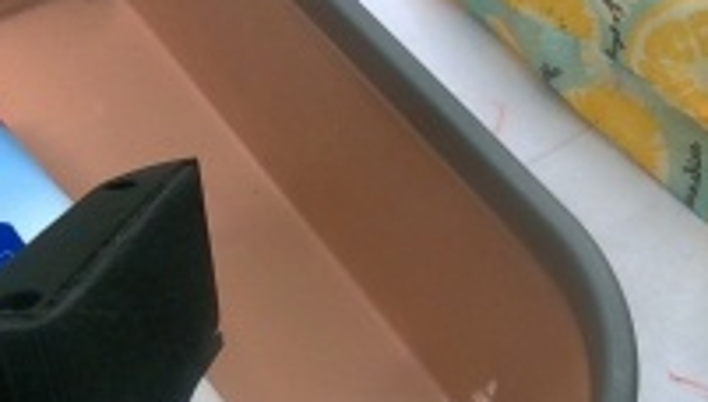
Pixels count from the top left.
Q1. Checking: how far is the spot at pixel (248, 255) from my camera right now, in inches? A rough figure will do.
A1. roughly 9 inches

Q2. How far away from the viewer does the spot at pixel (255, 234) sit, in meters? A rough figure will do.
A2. roughly 0.22 meters

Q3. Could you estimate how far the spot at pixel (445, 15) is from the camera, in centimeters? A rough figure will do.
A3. roughly 28 centimeters

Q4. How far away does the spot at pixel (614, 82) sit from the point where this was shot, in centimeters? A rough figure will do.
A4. roughly 23 centimeters

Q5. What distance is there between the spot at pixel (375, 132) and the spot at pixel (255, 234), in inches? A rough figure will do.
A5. roughly 3 inches

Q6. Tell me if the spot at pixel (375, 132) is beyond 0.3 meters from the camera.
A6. no

